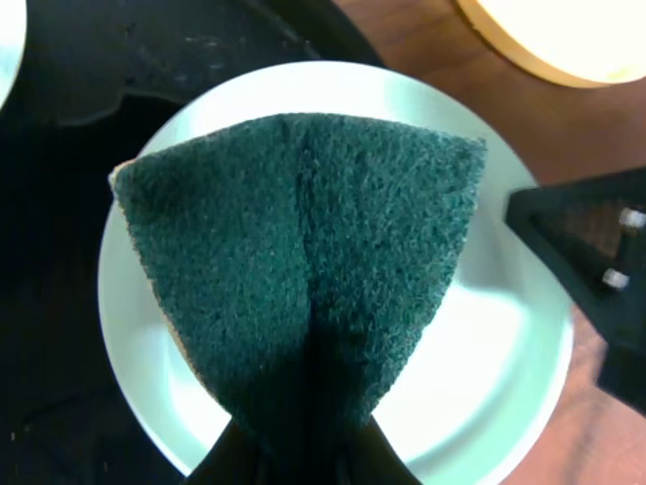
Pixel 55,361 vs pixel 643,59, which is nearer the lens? Pixel 55,361.
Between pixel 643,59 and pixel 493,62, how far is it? Looks like 116 mm.
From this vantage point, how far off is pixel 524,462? Estimated at 215 mm.
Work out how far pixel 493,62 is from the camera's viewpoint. The camera is 287 mm from pixel 493,62.
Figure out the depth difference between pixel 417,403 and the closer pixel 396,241 Pixel 417,403 sits 122 mm further back.
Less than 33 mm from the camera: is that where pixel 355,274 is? no
